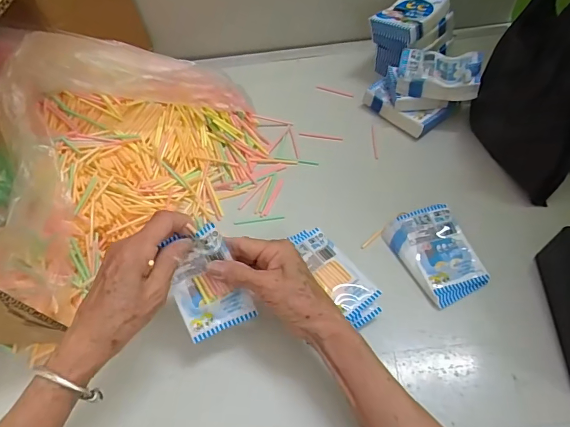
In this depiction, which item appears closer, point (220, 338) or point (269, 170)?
point (220, 338)

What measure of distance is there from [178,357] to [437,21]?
57.3 cm

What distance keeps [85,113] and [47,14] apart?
0.133 metres

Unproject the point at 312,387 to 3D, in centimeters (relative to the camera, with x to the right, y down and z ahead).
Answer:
(2.7, 17.0, 39.7)

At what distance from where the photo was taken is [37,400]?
279 mm

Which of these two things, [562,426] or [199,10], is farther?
[199,10]

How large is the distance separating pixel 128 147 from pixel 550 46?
504 mm

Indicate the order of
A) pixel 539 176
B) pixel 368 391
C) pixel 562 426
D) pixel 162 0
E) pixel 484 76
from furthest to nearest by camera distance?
pixel 162 0 → pixel 484 76 → pixel 539 176 → pixel 562 426 → pixel 368 391

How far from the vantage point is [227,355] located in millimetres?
431

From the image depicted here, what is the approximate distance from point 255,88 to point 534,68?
408mm

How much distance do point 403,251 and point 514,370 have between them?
0.158m

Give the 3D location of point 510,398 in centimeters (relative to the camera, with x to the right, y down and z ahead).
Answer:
(21.4, 17.6, 38.7)

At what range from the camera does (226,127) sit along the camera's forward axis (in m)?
0.581

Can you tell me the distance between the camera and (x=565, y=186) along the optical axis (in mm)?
505

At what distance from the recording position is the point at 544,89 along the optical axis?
42.2 centimetres

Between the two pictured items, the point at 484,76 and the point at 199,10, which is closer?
the point at 484,76

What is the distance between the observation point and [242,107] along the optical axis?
23.24 inches

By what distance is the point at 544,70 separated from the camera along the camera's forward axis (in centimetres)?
41.4

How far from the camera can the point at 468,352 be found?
1.348ft

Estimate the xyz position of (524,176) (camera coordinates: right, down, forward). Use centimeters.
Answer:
(29.1, -4.5, 49.2)

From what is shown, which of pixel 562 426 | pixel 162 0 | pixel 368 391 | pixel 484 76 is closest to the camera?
pixel 368 391

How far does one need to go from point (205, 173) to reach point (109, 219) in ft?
0.445

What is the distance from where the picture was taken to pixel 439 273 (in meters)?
0.450
